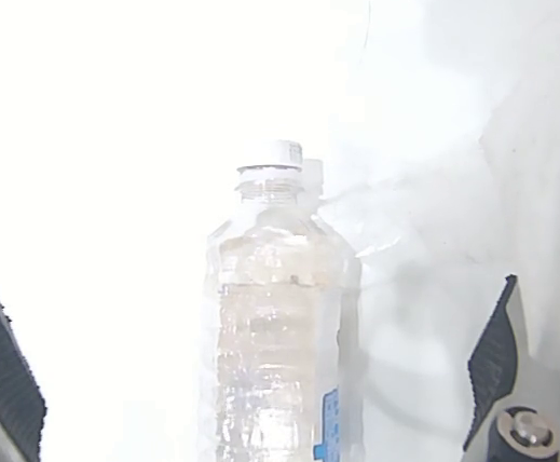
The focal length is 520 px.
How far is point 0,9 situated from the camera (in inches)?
11.83

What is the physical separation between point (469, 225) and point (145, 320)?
0.173 metres

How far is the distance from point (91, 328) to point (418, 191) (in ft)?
0.624

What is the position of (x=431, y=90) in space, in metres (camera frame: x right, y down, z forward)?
(0.071, -0.066, 0.251)

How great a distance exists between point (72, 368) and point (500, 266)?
0.233m

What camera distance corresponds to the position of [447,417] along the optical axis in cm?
24.4

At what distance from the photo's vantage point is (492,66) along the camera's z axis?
24.5cm

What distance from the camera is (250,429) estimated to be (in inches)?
8.19

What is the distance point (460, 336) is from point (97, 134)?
8.55 inches

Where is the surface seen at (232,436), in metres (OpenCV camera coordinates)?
(-0.020, 0.086, 0.211)

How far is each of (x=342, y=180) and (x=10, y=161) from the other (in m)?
0.196

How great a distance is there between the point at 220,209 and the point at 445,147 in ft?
0.372

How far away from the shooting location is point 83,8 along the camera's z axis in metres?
0.289

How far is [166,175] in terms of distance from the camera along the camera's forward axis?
0.907ft

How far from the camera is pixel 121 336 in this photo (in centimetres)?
28.0

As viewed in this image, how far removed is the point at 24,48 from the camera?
0.296 metres

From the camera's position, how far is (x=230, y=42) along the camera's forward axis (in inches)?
10.67

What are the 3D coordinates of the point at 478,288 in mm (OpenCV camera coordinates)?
(92, 27, 243)
